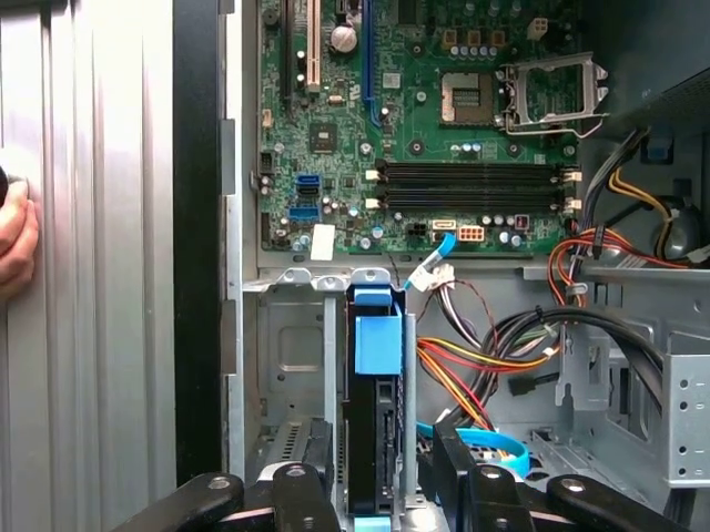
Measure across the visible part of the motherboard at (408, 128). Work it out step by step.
True size ~ 23.7 cm
Opposite edges: (261, 128), (579, 128)
Size in pixels = 579 - 261 = 318 px
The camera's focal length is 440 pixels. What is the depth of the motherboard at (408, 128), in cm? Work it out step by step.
Distance = focal length * true size / size in pixels = 440 * 23.7 / 318 = 32.8 cm
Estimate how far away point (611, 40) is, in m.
0.302
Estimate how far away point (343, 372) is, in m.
0.201
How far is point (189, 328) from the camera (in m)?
0.179
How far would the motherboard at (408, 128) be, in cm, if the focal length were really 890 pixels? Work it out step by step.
Distance = focal length * true size / size in pixels = 890 * 23.7 / 318 = 66.3 cm
